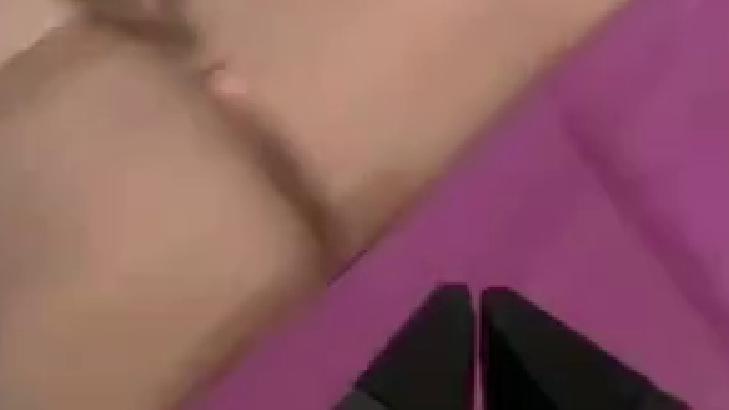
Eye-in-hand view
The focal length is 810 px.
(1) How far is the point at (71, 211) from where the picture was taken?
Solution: Its depth is about 160 millimetres.
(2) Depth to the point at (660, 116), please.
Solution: 223 millimetres or so.
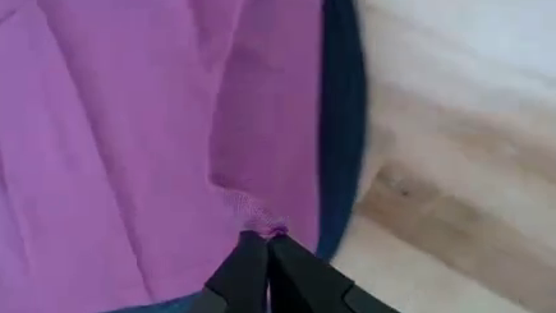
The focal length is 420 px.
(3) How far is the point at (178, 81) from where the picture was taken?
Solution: Its depth is about 198 millimetres.
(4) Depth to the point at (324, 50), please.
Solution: 193 millimetres or so.
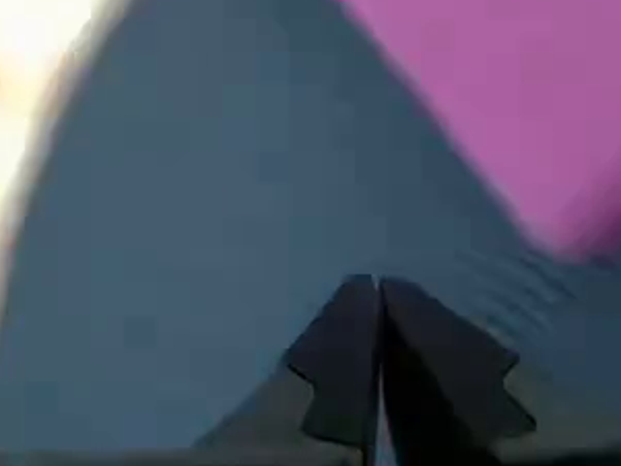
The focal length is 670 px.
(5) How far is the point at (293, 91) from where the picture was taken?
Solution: Its depth is about 202 millimetres.
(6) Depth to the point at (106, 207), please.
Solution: 241 millimetres or so.
